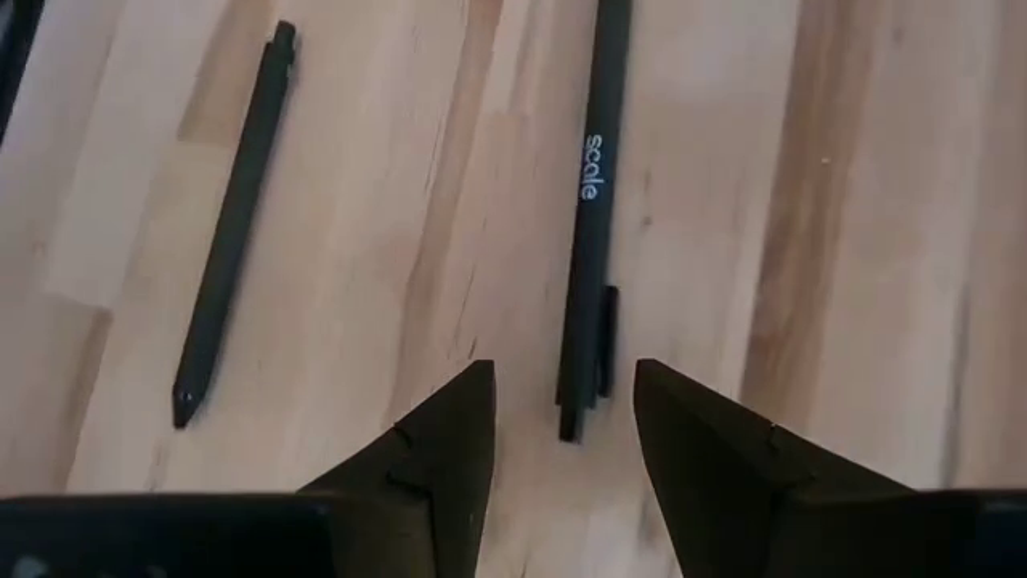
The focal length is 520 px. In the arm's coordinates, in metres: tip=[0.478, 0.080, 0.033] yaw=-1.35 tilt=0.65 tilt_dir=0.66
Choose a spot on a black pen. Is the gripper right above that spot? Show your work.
Black pen: pixel (201, 350)
Spot straight below the gripper: (600, 385)
Error right in the image ≈ -0.137 m
Error up in the image ≈ 0.012 m
Image right, in the arm's axes = (cos(yaw), sin(yaw)) = (cos(-1.35), sin(-1.35)) = (0.219, -0.976)
Image up, in the arm's axes = (-sin(yaw), cos(yaw)) = (0.976, 0.219)
Move = error right × image right + error up × image up = -0.137 × (0.219, -0.976) + 0.012 × (0.976, 0.219) = (-0.018, 0.136) m
Target = tip + move = (0.478, 0.080) + (-0.018, 0.136) = (0.460, 0.216) m
Length of the move = √((-0.018)² + 0.136²) = 0.137 m
Lined up (within 0.02 m)? 0.137 ≥ 0.02, so no
